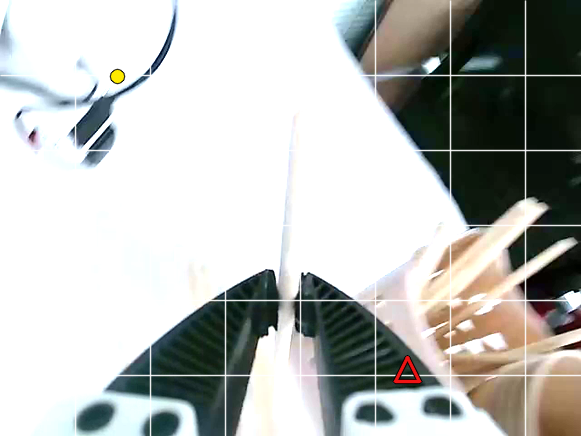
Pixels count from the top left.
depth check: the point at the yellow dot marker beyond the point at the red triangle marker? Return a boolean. true
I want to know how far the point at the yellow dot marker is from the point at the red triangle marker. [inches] approx. 14.2 in
